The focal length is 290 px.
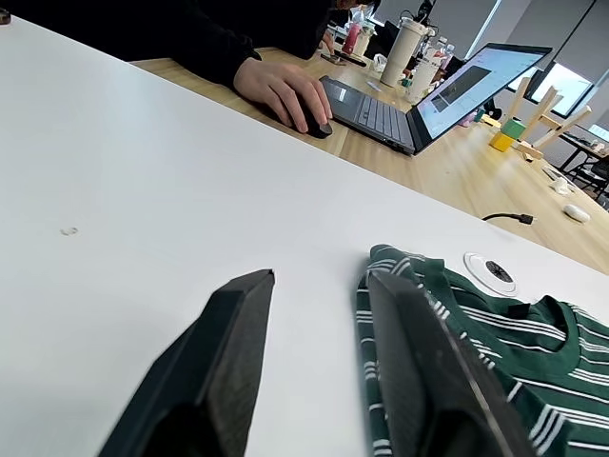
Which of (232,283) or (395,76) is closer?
(232,283)

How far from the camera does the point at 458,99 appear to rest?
55.4cm

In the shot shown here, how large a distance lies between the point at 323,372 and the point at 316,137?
1.222 ft

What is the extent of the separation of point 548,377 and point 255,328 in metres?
0.235

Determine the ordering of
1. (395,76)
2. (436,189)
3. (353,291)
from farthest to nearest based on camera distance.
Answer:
(395,76)
(436,189)
(353,291)

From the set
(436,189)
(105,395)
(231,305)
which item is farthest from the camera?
(436,189)

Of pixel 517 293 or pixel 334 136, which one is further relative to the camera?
pixel 334 136

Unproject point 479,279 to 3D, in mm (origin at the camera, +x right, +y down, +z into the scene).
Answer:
(162, 29, 279)

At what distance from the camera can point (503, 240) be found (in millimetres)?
375

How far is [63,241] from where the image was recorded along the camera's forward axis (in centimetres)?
15.5

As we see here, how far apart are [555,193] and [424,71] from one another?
549 millimetres

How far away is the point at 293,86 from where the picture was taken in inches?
16.95

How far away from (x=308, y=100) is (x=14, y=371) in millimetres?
433

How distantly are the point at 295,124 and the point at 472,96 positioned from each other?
1.087 feet

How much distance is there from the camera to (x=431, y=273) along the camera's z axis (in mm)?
217

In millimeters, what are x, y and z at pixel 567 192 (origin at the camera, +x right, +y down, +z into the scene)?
(701, -156, 786)

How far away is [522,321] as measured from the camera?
9.11 inches

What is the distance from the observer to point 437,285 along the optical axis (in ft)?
0.711

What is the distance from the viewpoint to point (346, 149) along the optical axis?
446mm

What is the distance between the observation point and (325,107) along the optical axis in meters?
0.447

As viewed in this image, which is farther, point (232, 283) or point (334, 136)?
point (334, 136)

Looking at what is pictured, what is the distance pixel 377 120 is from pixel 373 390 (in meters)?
0.555

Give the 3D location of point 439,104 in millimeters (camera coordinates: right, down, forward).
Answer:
(274, -312, 620)
